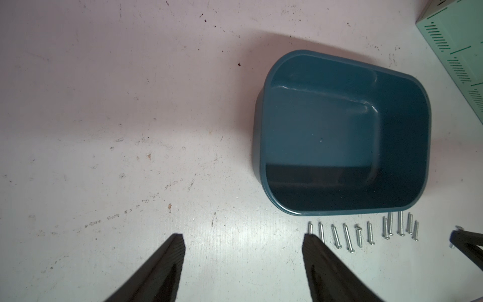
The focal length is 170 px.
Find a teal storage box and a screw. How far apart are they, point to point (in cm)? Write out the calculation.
Teal storage box: pixel (343, 125), depth ≈ 26.6 cm
Screw: pixel (346, 229), depth ≈ 27.3 cm
Offset across the image ≈ 15.7 cm
Depth offset = 27.3 - 26.6 = 0.7 cm
Distance = √(offset across the image² + depth offset²) = √(15.7² + 0.7²) = 15.7 cm
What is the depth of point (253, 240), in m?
0.235
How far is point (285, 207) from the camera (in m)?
0.173
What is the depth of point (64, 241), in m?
0.180
